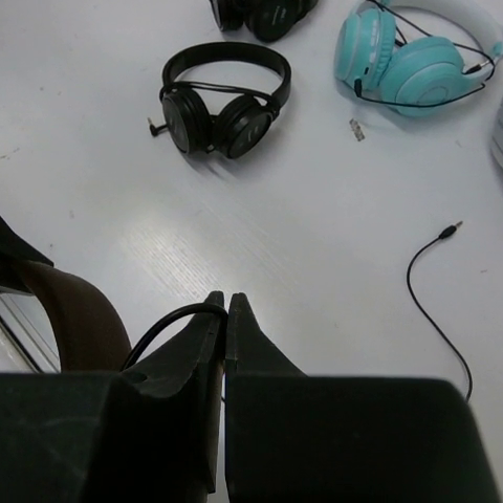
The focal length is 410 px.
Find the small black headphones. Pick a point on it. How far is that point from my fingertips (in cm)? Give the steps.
Where the fingertips would meet: pixel (227, 301), depth ≈ 14.9 cm
Small black headphones: pixel (231, 133), depth ≈ 41.4 cm
Ahead = object depth - fingertip depth = 41.4 - 14.9 = 26.5 cm
Right of the fingertips ≈ -0.7 cm
Down from the fingertips ≈ -13.5 cm
Straight-line distance = √(ahead² + right² + down²) = √(26.5² + (-0.7)² + (-13.5)²) = 29.7 cm
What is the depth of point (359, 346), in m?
0.389
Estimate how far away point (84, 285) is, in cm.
17.9
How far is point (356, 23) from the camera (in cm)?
43.6
